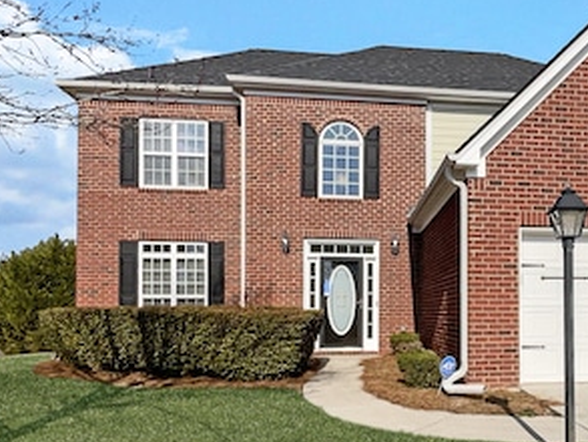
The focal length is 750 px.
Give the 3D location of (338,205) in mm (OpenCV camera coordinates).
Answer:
(990, -334, 16291)

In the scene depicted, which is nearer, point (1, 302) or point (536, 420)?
point (536, 420)

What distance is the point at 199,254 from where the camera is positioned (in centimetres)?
1708

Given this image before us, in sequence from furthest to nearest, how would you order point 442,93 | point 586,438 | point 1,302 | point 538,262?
1. point 1,302
2. point 442,93
3. point 538,262
4. point 586,438

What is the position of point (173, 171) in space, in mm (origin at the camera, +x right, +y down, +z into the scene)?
(-2573, -1097, 17196)

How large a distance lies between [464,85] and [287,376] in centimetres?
827

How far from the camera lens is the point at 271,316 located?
1194 cm

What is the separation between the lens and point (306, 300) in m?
16.3

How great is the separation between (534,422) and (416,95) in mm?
9476

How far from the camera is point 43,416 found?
9.76 metres

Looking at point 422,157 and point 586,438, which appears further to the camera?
point 422,157

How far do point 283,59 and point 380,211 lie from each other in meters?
5.83

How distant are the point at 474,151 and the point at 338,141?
6.17 m

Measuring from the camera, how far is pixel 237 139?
17263mm

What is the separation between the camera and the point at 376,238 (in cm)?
1633

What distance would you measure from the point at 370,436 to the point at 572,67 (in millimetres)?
6448

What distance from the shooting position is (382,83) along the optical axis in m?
16.4

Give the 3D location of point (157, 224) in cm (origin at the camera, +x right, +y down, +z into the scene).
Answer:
(-289, 5, 1707)

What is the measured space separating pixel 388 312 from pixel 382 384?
5.34 metres

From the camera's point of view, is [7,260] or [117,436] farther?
[7,260]

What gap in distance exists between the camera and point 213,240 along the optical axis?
17026 millimetres

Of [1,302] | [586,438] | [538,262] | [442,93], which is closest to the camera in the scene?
[586,438]

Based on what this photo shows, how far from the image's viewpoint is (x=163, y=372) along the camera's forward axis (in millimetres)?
12660
